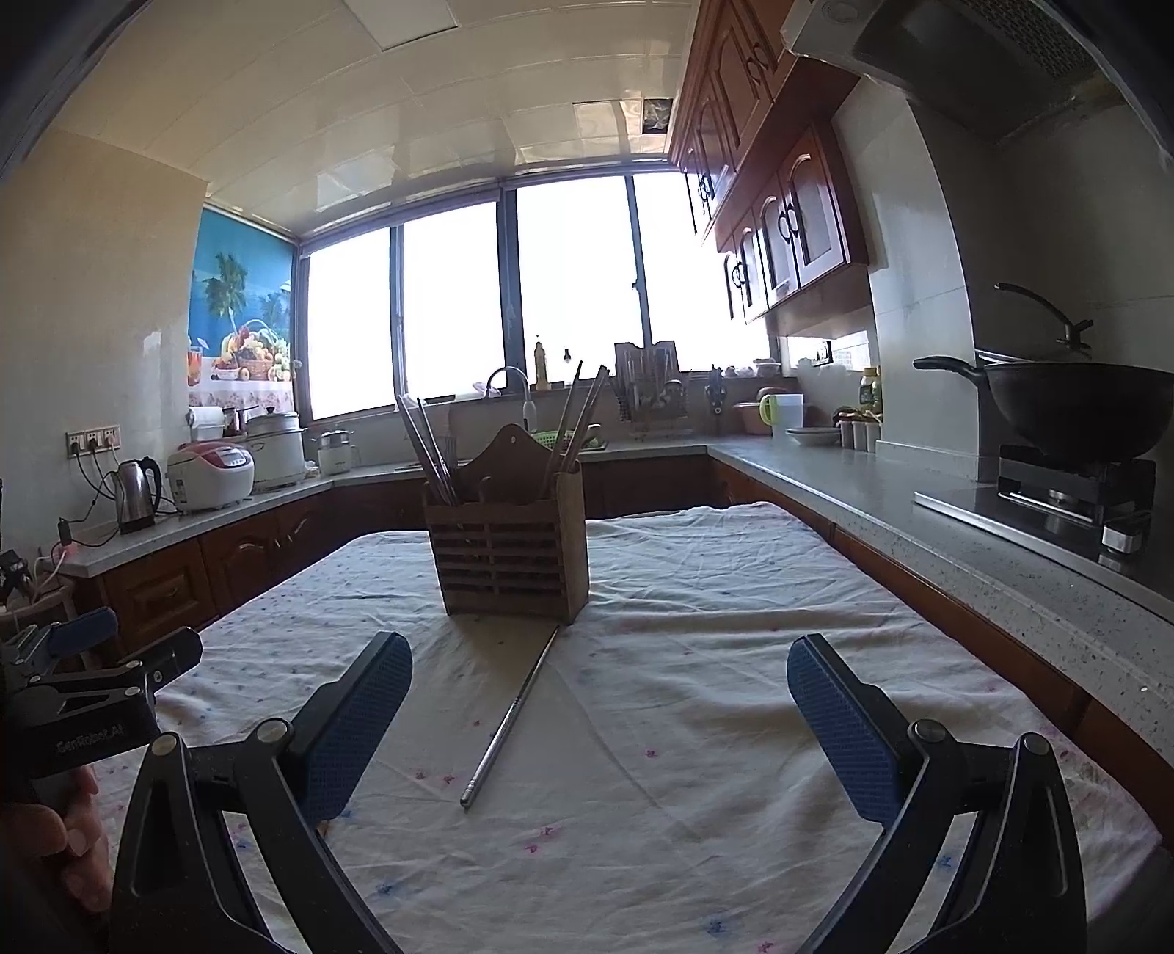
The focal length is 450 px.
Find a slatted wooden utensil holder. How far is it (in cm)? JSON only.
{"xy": [507, 558], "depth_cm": 41.2}
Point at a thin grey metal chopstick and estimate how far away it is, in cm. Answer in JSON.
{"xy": [515, 707], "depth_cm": 28.2}
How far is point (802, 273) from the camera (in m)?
1.066
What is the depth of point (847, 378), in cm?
139.7
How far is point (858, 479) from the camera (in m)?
0.675
